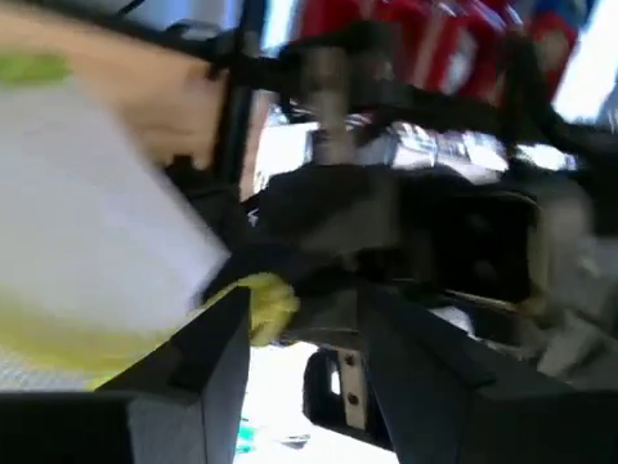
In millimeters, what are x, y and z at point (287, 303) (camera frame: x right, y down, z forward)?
(-6, 21, 122)

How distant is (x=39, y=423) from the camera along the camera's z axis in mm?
32

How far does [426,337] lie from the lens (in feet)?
0.247

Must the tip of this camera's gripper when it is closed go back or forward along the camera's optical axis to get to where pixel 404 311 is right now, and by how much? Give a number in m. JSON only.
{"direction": "back", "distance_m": 0.022}

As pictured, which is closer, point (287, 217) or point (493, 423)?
point (493, 423)

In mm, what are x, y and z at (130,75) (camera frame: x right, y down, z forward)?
(-165, -145, 371)

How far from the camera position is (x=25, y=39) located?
26.2 centimetres

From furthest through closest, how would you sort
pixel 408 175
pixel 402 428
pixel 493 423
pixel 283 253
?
pixel 408 175 > pixel 283 253 > pixel 402 428 > pixel 493 423

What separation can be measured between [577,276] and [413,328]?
11.5cm

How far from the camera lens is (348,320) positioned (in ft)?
0.501

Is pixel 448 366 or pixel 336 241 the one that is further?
pixel 336 241

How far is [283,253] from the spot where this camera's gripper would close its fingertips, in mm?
29

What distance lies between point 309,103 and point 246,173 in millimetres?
429

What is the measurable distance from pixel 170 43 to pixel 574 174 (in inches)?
14.83

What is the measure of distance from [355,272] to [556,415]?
12.0cm

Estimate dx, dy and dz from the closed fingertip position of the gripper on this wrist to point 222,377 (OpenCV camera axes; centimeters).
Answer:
(-1.4, 0.4, -4.5)

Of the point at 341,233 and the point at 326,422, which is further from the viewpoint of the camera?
the point at 326,422

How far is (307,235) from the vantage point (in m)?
0.141

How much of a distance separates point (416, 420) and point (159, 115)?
0.426m

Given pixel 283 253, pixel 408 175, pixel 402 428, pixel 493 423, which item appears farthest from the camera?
pixel 408 175

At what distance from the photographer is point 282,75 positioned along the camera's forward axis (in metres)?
0.182

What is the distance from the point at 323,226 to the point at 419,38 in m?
1.962

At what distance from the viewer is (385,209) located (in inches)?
6.09

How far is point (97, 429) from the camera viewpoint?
33mm

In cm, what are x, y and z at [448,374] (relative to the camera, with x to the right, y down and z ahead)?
(2.1, 2.2, 6.5)

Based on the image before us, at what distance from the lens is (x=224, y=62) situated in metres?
0.521

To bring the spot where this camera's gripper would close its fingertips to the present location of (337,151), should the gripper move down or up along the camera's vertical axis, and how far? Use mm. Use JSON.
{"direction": "up", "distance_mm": 51}
